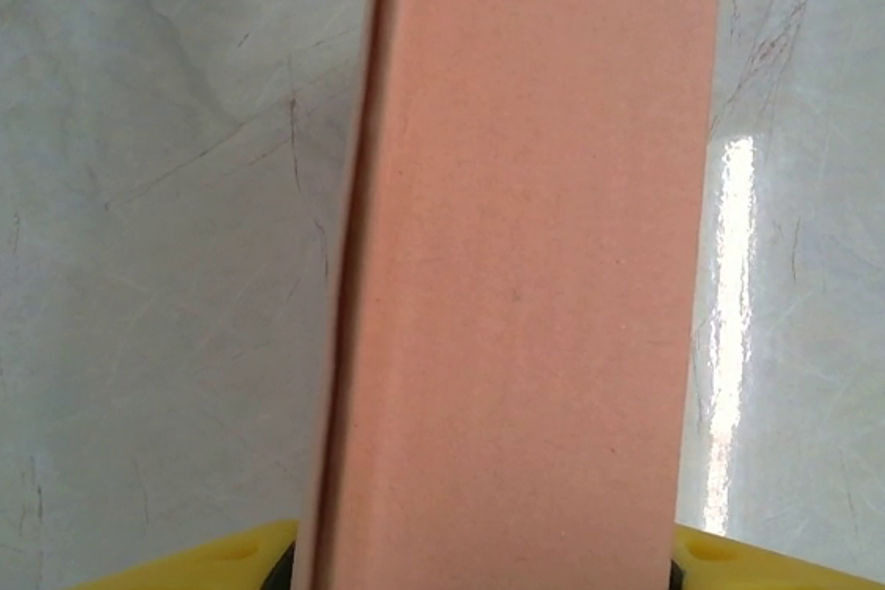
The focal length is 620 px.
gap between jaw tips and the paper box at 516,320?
About 0.044 m straight-line.

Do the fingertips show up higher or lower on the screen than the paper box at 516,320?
The fingertips are lower in the 2D image.

